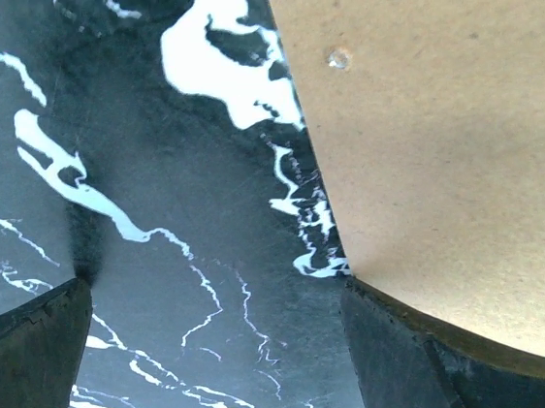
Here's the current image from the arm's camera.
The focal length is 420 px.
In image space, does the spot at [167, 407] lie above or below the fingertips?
Below
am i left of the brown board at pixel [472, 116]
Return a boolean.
True
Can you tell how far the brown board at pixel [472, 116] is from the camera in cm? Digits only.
9.9
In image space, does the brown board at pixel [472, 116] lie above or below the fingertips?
Above
